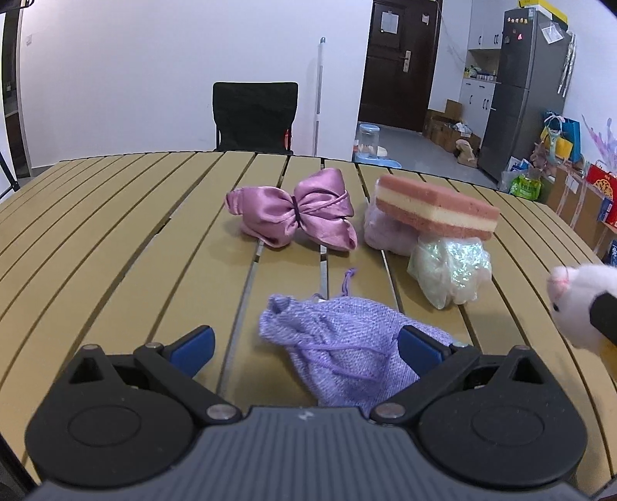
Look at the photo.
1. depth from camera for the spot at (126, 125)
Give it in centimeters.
about 150.9 centimeters
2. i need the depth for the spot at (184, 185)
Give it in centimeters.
about 37.1 centimeters
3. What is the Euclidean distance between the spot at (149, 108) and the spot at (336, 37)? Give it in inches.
about 47.6 inches
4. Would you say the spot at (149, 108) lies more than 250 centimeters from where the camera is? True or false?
false
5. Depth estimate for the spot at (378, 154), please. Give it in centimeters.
about 174.7 centimeters
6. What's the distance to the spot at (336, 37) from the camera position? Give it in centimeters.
about 122.4 centimeters
